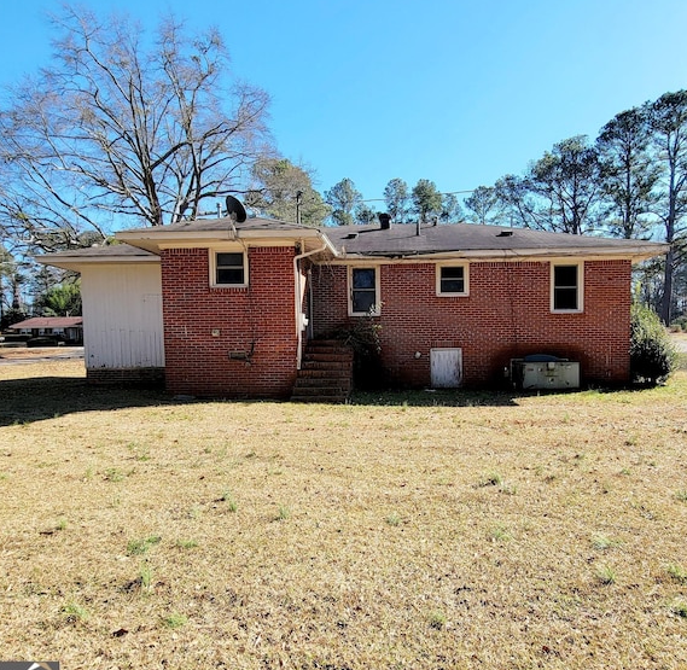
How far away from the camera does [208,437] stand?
21.0 feet

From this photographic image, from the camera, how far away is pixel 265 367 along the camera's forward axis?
31.8ft

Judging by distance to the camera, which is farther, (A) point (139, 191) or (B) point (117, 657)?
(A) point (139, 191)

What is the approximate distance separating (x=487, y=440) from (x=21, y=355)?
26.6 metres

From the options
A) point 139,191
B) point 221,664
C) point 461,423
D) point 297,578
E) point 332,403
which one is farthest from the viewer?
point 139,191

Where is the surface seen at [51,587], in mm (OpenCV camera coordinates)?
(-1781, 1535, 2809)

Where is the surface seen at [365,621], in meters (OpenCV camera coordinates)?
(0.12, 1.55, 2.54)

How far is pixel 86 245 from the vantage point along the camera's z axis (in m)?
24.2

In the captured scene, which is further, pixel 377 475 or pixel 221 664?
pixel 377 475

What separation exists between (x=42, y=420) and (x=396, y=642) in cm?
729

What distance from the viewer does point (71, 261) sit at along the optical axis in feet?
35.7

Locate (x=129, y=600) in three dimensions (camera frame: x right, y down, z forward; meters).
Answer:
(-1.24, 1.53, 2.67)

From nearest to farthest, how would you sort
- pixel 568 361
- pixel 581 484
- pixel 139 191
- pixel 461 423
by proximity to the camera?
pixel 581 484 < pixel 461 423 < pixel 568 361 < pixel 139 191

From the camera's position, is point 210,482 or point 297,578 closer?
point 297,578

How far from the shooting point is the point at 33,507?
156 inches

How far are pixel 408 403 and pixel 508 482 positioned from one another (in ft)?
15.3

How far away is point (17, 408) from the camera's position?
8521mm

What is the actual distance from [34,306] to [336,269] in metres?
54.2

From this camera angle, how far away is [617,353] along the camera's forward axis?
1145cm

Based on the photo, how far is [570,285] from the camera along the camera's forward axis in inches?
452

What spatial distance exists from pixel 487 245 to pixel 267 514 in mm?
9379

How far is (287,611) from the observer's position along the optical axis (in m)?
2.61

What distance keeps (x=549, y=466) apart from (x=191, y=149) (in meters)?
25.2
